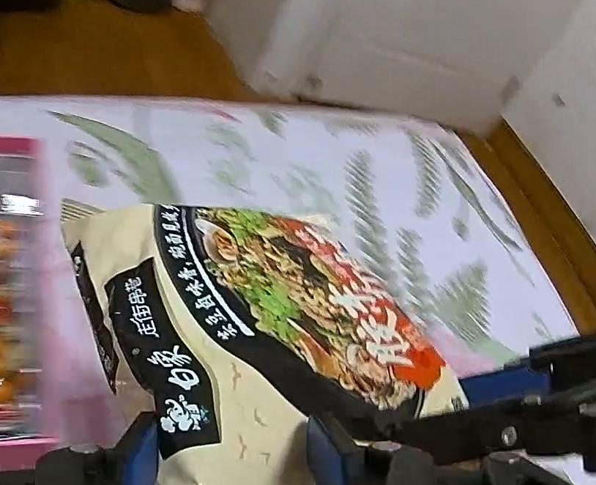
The floral bedspread at pixel column 296, row 150 and the cream instant-noodle packet at pixel column 224, row 312: which is further from the camera? Reply in plain English.
=> Between the cream instant-noodle packet at pixel column 224, row 312 and the floral bedspread at pixel column 296, row 150, the one that lies farther from the camera is the floral bedspread.
Quick one: depth of point column 232, row 39 (millimeters)? Reply in plain English.
=> The camera sees point column 232, row 39 at a depth of 1597 mm.
how far away is point column 414, row 429 from the camera in this shot
Use millimeters. Reply in plain English.
=> Relative to the camera, point column 414, row 429 sits at a depth of 163 mm.
In three-dimensional space, how far apart are the cream instant-noodle packet at pixel column 224, row 312 and point column 442, row 453 (millimeters)? Reply in plain English.
=> The Euclidean distance from the cream instant-noodle packet at pixel column 224, row 312 to point column 442, row 453 measures 84 mm.
Find out if point column 230, row 15 is farther than 1000 mm from the camera
Write 1 for yes and 0 for no.
=> 1
